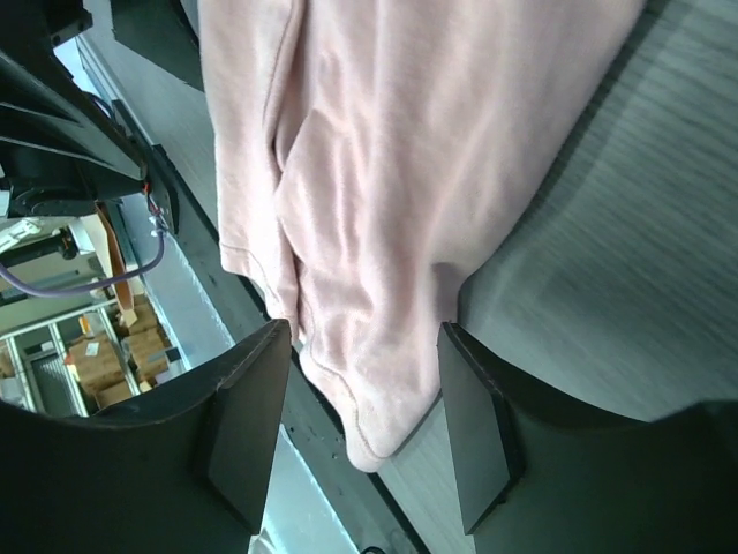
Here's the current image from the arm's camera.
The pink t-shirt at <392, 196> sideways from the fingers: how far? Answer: 1.1 cm to the right
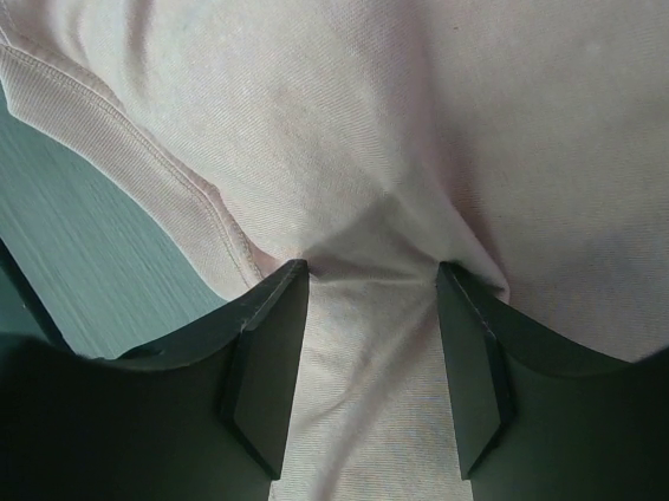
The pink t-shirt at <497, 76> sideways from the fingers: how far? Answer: 3.5 cm to the right
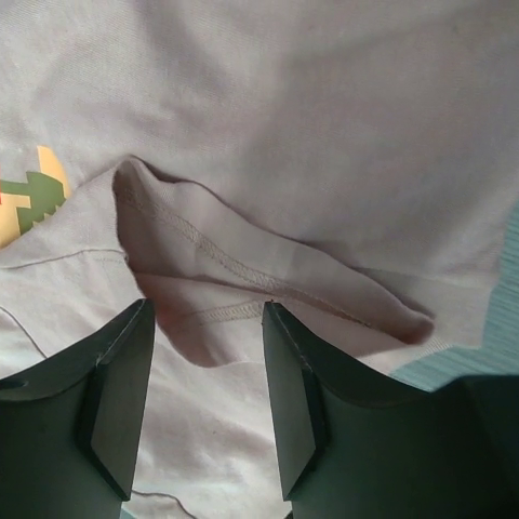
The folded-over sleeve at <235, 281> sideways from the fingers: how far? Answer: 1.1 cm to the right
